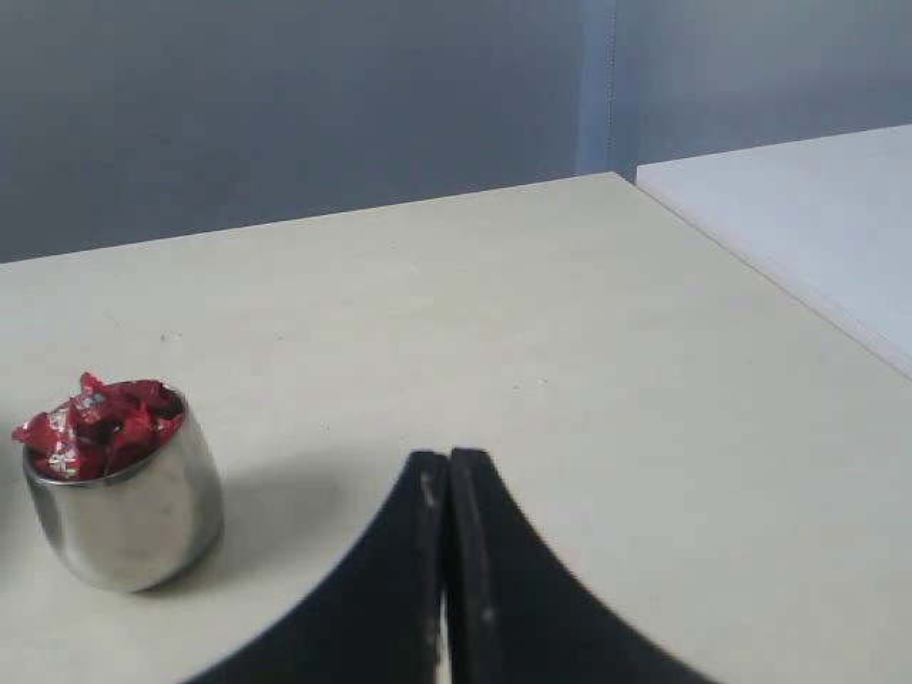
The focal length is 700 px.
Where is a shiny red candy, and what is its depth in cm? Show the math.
Pixel: (103, 431)
Edge pixels: (78, 395), (131, 464)
Apparent size = sqrt((131 - 78)**2 + (464 - 395)**2) = 87 px
Real size ~ 3.9 cm
Depth = focal length * real size / apparent size = 700 * 3.9 / 87 = 31.4 cm
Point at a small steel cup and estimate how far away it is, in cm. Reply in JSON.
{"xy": [128, 527], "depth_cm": 30.3}
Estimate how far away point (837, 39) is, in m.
0.850
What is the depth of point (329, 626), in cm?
6.7
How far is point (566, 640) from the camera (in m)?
0.066
